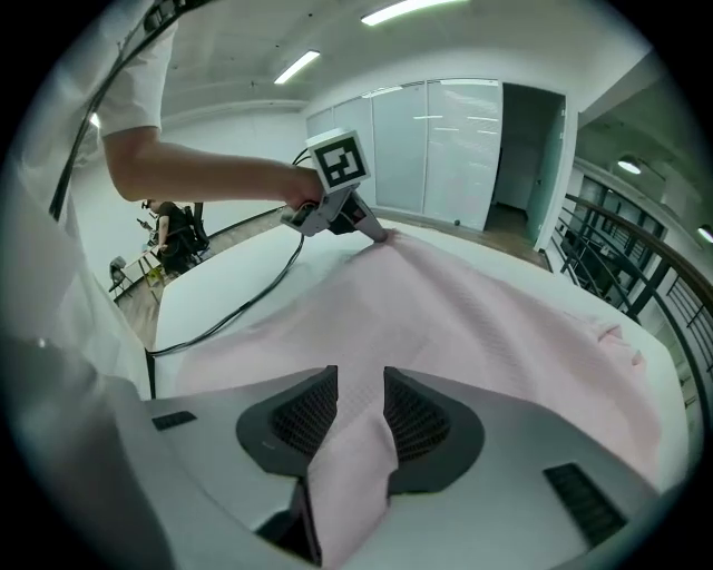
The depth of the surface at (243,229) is 330.6 centimetres.
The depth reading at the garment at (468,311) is 19.2 centimetres.
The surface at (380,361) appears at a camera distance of 16.1 centimetres.
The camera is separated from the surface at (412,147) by 230.8 centimetres.
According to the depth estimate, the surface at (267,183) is 18.8 centimetres from the camera.
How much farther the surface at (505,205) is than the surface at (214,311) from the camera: 350.6 centimetres.
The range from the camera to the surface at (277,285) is 28.8 centimetres.
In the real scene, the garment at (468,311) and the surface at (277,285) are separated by 30.7 centimetres, point to point.
